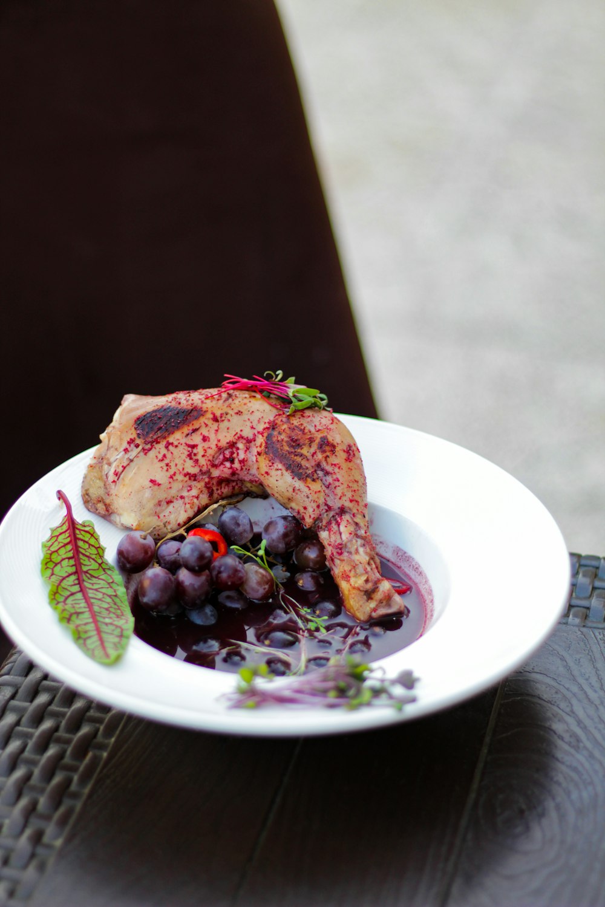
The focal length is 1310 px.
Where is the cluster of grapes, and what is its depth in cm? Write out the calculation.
Pixel: (217, 566)
Endpoints: (124, 571), (322, 549)
Apparent size = sqrt((322 - 124)**2 + (571 - 549)**2) = 199 px
Actual size ~ 9.9 cm
Depth = focal length * actual size / apparent size = 1310 * 9.9 / 199 = 65.2 cm
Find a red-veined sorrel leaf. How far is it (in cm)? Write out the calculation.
Pixel: (85, 588)
Endpoints: (58, 491), (112, 660)
Apparent size = sqrt((112 - 58)**2 + (660 - 491)**2) = 177 px
Actual size ~ 8.3 cm
Depth = focal length * actual size / apparent size = 1310 * 8.3 / 177 = 61.4 cm
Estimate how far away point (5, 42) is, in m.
0.92
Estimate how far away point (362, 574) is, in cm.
64.5
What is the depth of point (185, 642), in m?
0.62
